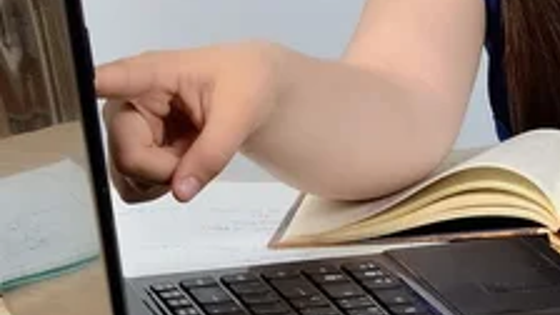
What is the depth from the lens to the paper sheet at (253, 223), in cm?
206.0
